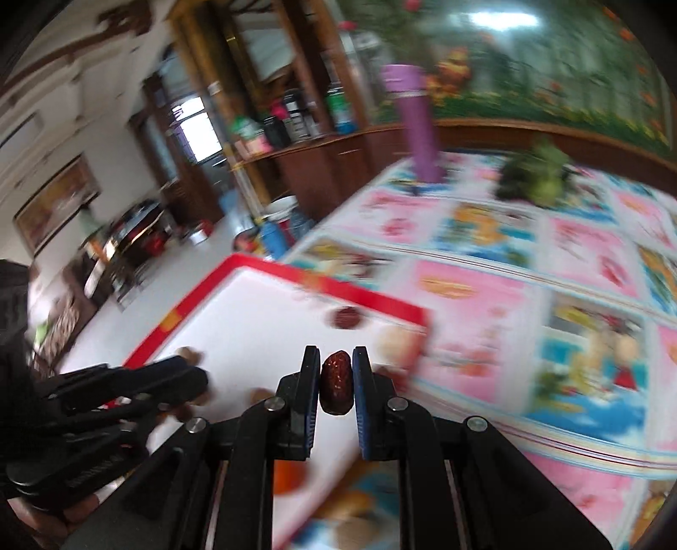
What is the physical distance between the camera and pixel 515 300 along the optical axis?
0.19 m

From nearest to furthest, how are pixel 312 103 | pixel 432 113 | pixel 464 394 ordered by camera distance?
pixel 464 394
pixel 432 113
pixel 312 103

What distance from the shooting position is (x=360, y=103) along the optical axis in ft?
3.76

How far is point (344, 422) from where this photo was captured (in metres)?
0.16

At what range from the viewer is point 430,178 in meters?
0.41

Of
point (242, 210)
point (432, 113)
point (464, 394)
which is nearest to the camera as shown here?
point (464, 394)

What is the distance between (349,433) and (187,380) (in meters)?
0.11

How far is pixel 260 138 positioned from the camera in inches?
59.30

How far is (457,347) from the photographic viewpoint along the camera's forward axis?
0.604 feet

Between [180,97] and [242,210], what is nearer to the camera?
[242,210]

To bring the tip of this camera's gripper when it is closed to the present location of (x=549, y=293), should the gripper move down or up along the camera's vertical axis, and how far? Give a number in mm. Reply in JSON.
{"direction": "up", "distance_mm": 29}

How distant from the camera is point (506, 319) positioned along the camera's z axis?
0.602 ft

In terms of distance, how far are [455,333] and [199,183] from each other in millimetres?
3720

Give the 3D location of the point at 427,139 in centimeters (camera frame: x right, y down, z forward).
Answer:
(15.6, -24.7, 37.1)

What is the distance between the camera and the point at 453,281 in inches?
9.25

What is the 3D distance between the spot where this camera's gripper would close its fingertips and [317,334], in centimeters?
10.0

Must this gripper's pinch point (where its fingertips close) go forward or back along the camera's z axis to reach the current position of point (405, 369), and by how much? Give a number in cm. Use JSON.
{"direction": "forward", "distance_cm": 3.3}

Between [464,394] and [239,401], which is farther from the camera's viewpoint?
[239,401]

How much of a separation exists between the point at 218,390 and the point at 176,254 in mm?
3403

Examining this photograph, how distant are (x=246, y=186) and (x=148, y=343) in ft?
6.35

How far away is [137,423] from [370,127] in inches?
58.15

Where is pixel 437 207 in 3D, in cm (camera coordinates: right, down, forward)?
(14.8, -11.4, 34.7)

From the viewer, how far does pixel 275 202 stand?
6.620ft

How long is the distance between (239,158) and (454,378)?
2099 millimetres

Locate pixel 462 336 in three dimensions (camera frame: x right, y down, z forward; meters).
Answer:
(0.102, 0.040, 0.189)

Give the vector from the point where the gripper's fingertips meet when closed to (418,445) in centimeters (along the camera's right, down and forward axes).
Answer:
(2.2, 0.7, -7.1)

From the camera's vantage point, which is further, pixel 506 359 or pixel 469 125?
pixel 469 125
